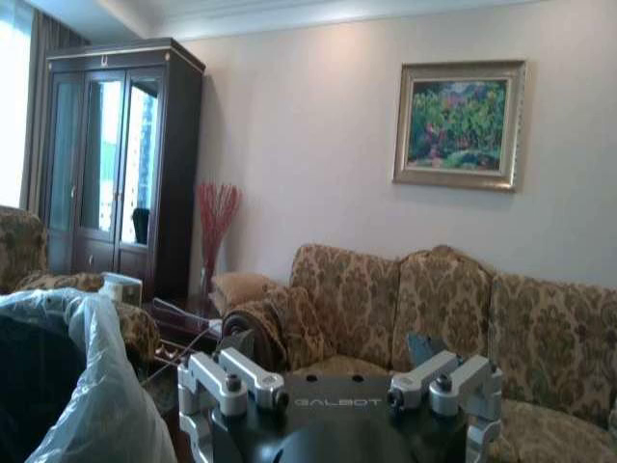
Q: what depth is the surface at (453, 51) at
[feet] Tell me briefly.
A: About 7.2 feet from the camera.
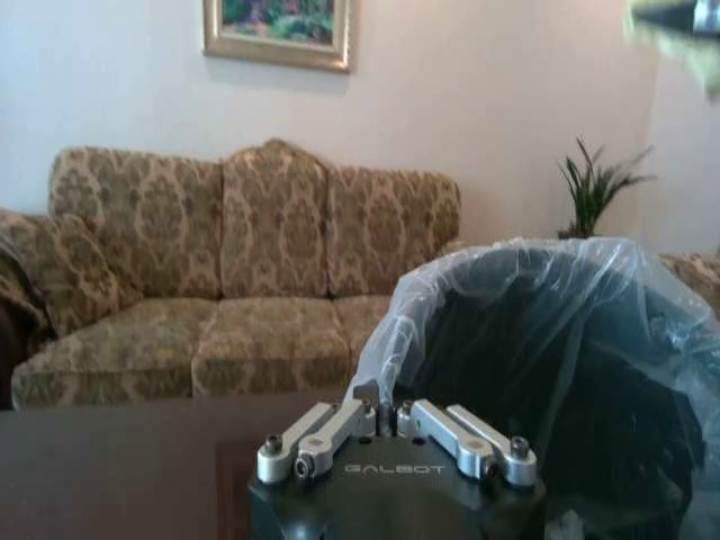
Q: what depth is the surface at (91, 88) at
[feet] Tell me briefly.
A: About 6.2 feet from the camera.
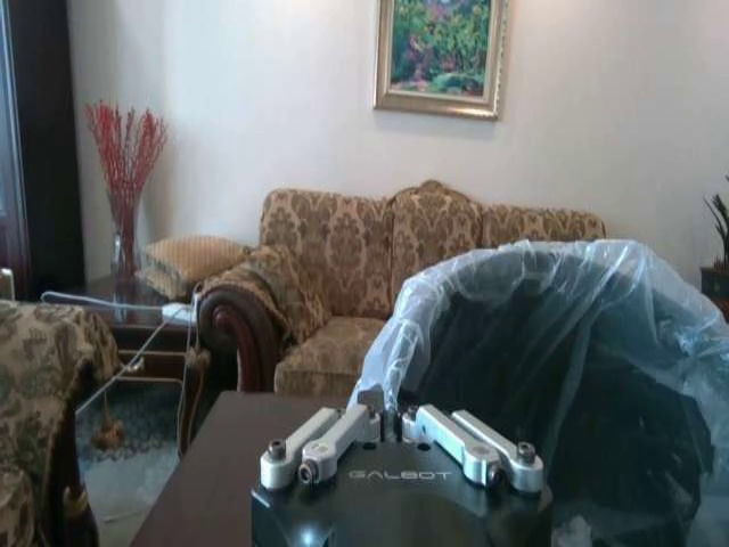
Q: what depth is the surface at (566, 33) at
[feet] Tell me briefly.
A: About 7.7 feet from the camera.
